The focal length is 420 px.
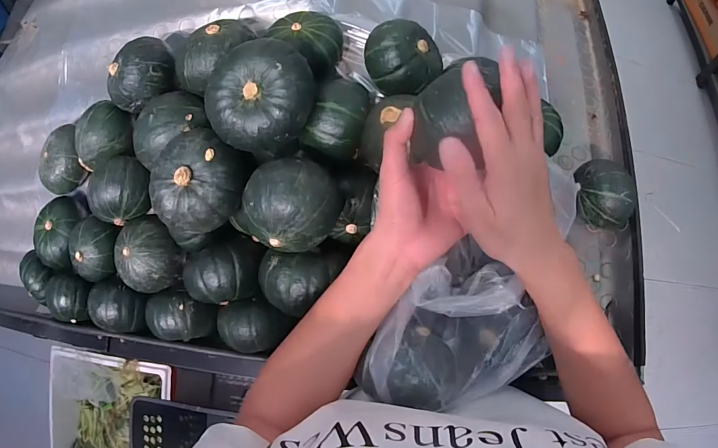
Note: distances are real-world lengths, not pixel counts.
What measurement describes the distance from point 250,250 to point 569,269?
0.995 ft

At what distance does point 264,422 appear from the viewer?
32.9 cm

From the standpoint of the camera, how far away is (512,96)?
0.840 feet

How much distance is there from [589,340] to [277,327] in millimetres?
306

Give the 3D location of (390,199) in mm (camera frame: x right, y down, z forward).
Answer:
(24, -19, 321)

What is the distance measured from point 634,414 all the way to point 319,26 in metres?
0.486

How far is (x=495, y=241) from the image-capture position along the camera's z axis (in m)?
0.276

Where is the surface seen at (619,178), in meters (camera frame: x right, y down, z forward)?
(0.319, -0.069, 0.446)

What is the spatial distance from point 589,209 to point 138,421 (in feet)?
3.584

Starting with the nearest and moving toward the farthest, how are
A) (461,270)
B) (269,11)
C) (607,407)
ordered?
(607,407)
(461,270)
(269,11)

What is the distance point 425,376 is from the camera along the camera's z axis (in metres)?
0.308

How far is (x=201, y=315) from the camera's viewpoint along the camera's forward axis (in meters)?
0.446

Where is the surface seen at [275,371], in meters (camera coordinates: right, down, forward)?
(-0.075, 0.123, 0.336)

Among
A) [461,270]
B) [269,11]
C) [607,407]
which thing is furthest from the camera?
[269,11]

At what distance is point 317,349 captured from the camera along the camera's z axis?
1.094 feet

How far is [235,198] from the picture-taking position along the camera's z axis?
0.382 metres

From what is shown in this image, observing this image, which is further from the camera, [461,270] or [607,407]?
[461,270]

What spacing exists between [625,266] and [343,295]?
0.374m

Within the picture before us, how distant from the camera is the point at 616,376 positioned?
272mm

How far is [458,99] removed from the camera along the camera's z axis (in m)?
0.272

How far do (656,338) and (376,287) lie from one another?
1.597 m
